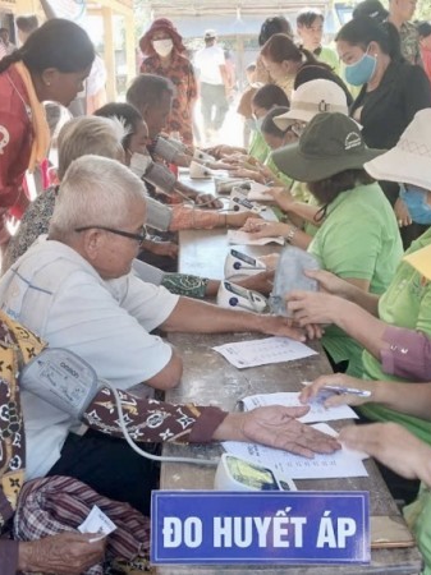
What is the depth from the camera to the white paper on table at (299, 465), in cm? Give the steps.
Opposite edges: (222, 443), (367, 475)
Actual size across the view ≈ 33.7 cm
Apparent size = √((367 − 222)² + (475 − 443)²) = 148 px
Focal length ≈ 680 px
Distance from the camera = focal length × actual size / apparent size = 680 × 33.7 / 148 = 154.8 cm
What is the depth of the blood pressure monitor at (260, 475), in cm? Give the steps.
Opposite edges: (213, 479), (295, 486)
Actual size across the view ≈ 16.5 cm
Apparent size = √((295 − 213)² + (486 − 479)²) = 82 px
Distance from the camera = focal length × actual size / apparent size = 680 × 16.5 / 82 = 136.8 cm
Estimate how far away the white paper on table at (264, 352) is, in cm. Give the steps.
Opposite edges: (212, 349), (317, 353)
Actual size across the view ≈ 33.7 cm
Apparent size = √((317 − 212)² + (353 − 349)²) = 105 px
Distance from the camera = focal length × actual size / apparent size = 680 × 33.7 / 105 = 218.2 cm
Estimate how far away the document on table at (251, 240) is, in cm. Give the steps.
Opposite edges: (226, 236), (284, 241)
Actual size across the view ≈ 30.1 cm
Apparent size = √((284 − 226)² + (241 − 236)²) = 58 px
Distance from the camera = focal length × actual size / apparent size = 680 × 30.1 / 58 = 352.9 cm
